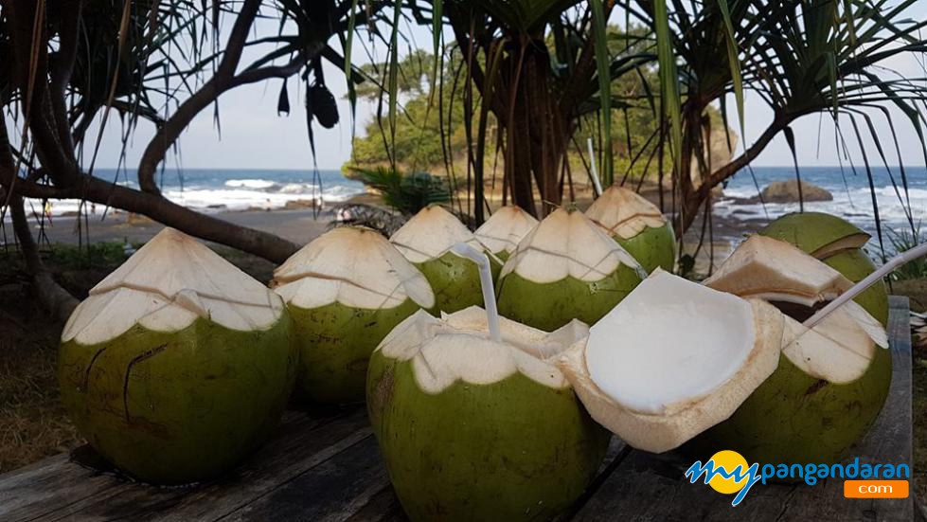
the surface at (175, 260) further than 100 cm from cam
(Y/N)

N

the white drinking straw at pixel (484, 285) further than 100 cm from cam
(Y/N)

N

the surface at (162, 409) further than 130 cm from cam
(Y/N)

N

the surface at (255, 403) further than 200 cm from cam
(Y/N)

N

